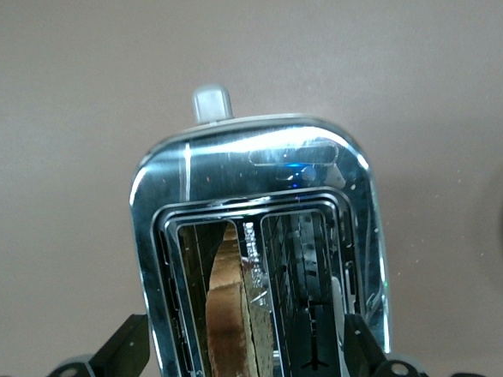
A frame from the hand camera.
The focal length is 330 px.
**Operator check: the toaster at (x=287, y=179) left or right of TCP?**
From what I can see, right.

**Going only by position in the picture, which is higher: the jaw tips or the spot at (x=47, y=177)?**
The spot at (x=47, y=177) is higher in the picture.

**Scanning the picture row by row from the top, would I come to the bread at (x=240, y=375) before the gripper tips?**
No.

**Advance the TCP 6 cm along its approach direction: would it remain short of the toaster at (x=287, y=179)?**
no

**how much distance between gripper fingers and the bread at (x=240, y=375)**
Around 2.7 cm to the bread at (x=240, y=375).

